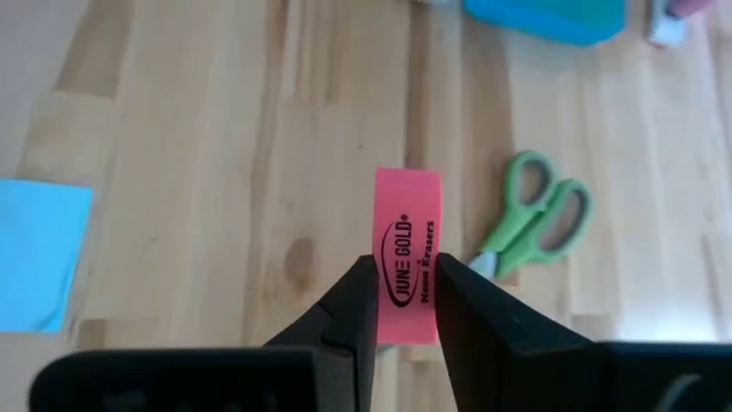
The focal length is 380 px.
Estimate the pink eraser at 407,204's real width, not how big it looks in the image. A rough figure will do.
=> 17 millimetres, roughly.
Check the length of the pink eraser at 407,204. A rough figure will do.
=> I'd say 48 millimetres.
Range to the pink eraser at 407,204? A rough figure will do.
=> It's roughly 103 millimetres from the lens.
